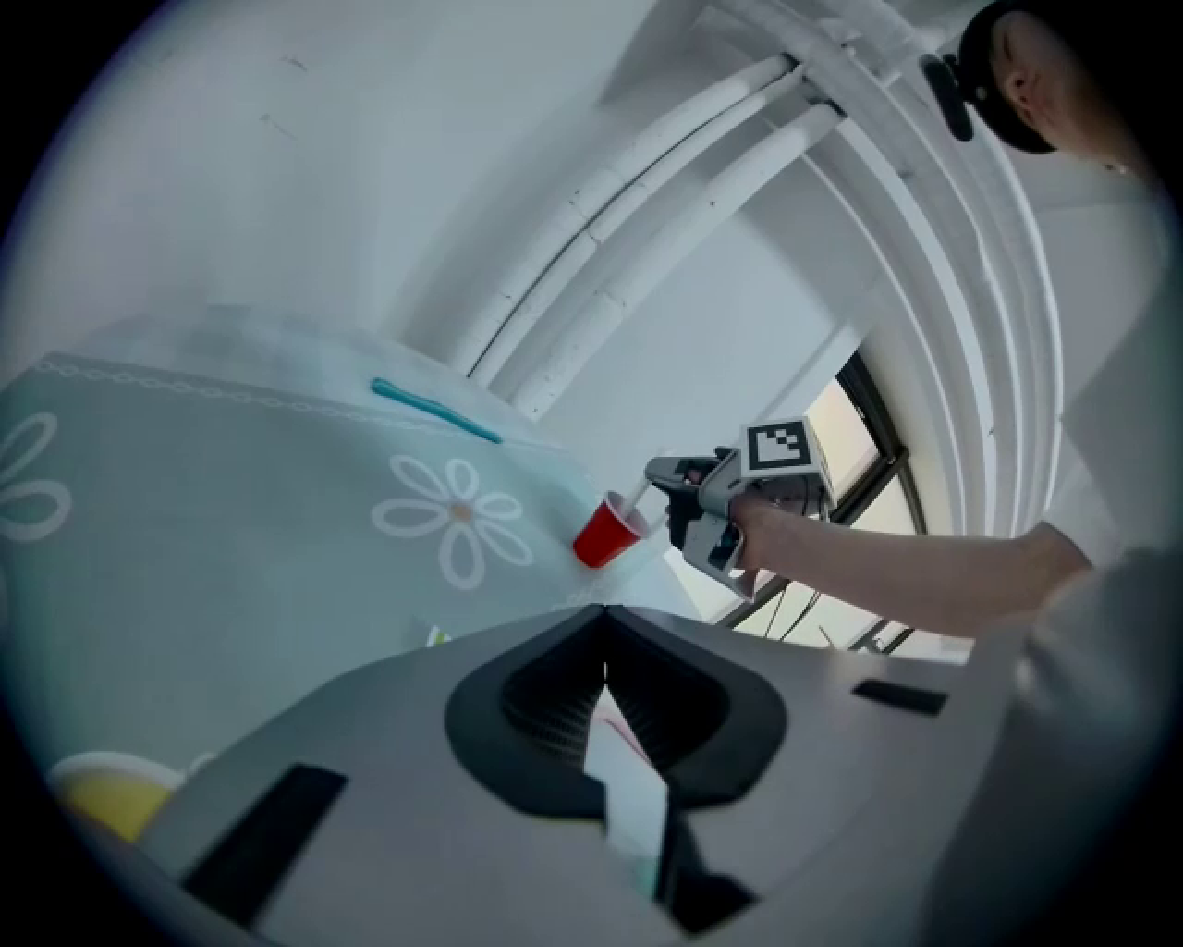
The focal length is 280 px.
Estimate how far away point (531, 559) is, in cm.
26.4
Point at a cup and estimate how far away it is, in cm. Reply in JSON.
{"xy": [610, 531], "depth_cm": 30.8}
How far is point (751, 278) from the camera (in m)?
0.652
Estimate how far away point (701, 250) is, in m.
0.625
